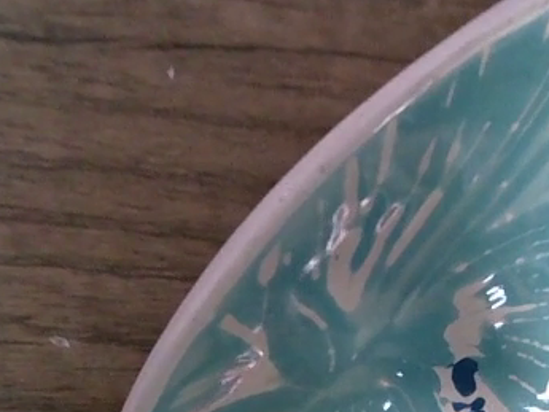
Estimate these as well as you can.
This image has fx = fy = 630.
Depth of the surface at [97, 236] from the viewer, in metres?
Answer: ~0.088 m.
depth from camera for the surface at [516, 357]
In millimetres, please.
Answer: ~94 mm.
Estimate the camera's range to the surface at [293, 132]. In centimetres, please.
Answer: ~8.8 cm.
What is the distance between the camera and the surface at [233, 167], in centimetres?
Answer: ~8.8 cm.
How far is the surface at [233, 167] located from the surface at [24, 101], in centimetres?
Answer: ~2.7 cm.
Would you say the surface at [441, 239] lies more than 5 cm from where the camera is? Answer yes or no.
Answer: Yes.
